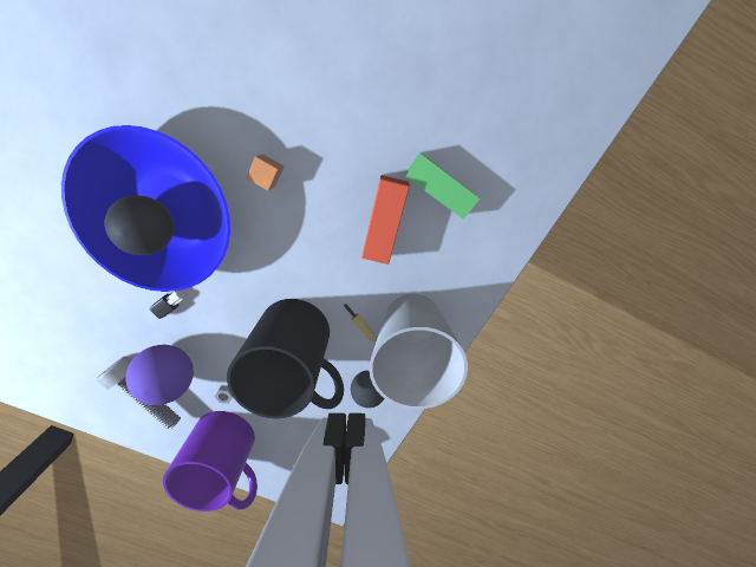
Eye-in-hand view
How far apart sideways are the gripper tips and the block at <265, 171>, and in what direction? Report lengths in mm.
The horizontal offset in the image from the tool tip to the block at <265, 171> is 94 mm to the left.
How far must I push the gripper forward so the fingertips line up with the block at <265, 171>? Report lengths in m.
The axial distance from the jaws to the block at <265, 171> is 0.259 m.
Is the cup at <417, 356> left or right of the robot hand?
The cup at <417, 356> is positioned to the gripper's right.
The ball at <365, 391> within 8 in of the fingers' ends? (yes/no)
No
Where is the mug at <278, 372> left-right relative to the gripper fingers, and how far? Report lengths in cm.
Centering the tool tip on the mug at <278, 372> calls for a sideways translation of 10.1 cm to the left.
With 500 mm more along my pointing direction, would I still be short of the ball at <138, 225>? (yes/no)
No
